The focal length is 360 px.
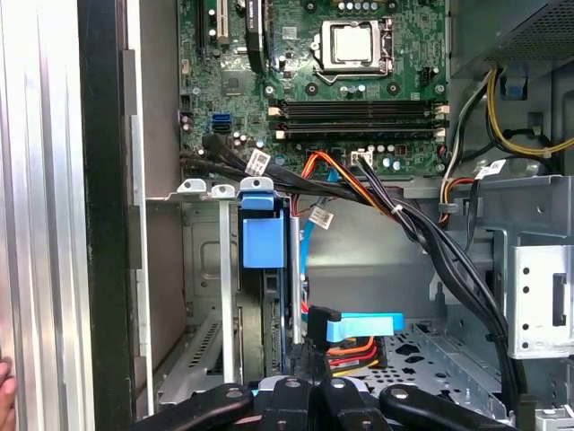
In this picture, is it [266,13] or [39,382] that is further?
[39,382]

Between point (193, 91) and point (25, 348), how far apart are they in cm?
30.1

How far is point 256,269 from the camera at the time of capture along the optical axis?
19.2cm

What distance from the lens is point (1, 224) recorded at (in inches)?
13.34

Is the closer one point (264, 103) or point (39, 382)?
point (264, 103)

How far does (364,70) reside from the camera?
32.0 cm

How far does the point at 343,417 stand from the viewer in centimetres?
8.8

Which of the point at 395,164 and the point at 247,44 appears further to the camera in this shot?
the point at 395,164

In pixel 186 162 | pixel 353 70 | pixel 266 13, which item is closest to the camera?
pixel 266 13

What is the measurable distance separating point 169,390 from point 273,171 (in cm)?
15.6

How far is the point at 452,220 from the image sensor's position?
29.9 cm

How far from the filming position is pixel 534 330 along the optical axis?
0.187 metres

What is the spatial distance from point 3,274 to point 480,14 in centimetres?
48.9

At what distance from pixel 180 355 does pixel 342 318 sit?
166 mm

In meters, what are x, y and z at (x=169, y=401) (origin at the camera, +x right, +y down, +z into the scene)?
(-0.064, 0.100, 0.193)

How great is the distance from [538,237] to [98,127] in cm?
25.2

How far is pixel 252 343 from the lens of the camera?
0.195m

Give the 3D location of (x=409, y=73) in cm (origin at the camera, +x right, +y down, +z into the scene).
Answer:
(11.2, -13.5, 32.4)

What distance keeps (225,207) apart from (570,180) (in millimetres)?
187

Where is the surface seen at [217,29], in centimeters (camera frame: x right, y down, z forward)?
(-6.1, -16.5, 30.6)

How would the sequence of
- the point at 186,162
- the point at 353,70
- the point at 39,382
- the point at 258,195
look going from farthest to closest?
the point at 39,382
the point at 353,70
the point at 186,162
the point at 258,195

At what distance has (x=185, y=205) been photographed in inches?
13.26

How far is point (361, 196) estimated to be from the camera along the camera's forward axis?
0.903 feet
